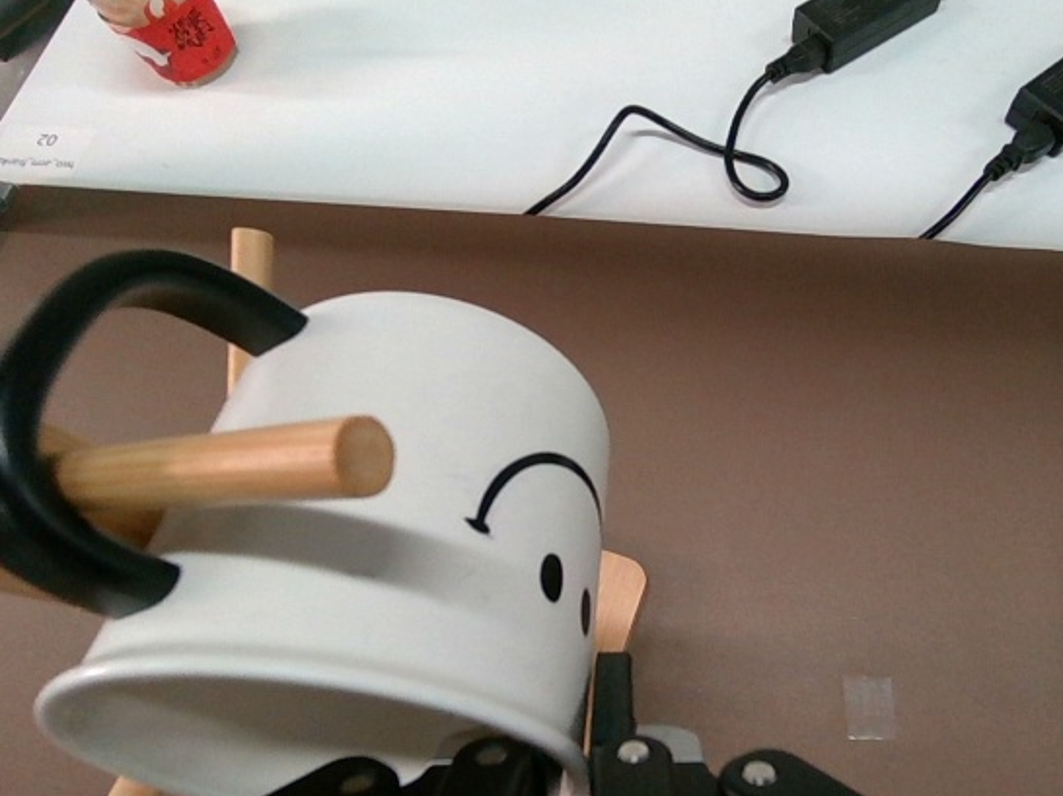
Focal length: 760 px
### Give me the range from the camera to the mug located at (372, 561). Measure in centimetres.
approximately 12 centimetres

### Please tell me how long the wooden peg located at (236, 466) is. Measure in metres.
approximately 0.05 metres

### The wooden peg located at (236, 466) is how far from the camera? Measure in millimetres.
approximately 103 millimetres

